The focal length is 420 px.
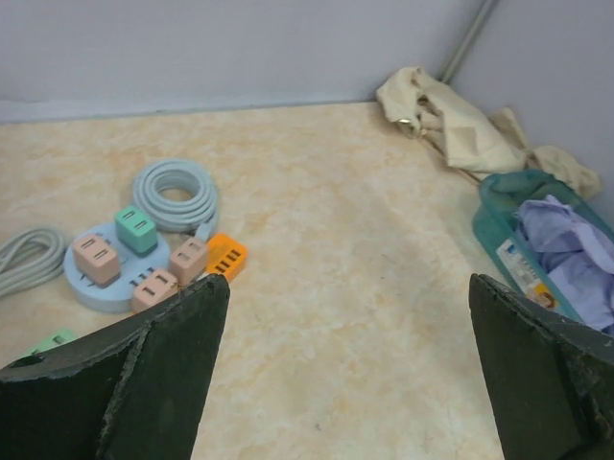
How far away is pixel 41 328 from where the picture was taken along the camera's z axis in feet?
1.48

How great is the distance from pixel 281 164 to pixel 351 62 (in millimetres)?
304

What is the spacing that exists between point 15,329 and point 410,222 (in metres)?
0.54

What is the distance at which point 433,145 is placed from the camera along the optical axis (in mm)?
864

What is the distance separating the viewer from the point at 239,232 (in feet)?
1.94

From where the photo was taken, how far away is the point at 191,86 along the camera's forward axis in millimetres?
725

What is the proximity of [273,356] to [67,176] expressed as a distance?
0.36 m

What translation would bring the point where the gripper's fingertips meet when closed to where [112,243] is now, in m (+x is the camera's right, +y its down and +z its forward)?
(-0.236, -0.003, 0.348)

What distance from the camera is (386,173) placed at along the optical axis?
0.76m

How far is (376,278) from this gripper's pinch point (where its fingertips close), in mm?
467

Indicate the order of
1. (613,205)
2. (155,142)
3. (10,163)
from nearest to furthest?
(10,163), (155,142), (613,205)

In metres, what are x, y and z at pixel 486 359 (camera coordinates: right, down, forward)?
(0.057, 0.041, 0.125)

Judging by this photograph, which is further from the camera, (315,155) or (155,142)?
(315,155)

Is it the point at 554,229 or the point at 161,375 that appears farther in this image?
the point at 554,229

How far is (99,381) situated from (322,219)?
0.58 meters

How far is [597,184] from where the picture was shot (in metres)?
0.74

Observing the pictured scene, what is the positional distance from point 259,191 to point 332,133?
0.734ft

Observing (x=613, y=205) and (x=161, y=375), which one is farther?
(x=613, y=205)

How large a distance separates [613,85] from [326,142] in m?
0.53

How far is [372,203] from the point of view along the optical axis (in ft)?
2.30

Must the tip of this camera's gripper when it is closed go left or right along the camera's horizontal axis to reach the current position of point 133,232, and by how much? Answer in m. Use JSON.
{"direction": "left", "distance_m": 0.198}

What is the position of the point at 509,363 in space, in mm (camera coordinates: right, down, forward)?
(55, 36, 107)

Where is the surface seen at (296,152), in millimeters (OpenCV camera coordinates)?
(-16, -135, 731)

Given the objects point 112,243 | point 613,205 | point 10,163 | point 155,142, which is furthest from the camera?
point 613,205

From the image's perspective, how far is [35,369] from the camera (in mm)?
70

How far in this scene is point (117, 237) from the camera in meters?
0.49

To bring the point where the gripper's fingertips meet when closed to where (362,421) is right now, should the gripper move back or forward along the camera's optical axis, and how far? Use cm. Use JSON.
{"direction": "forward", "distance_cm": 32.2}
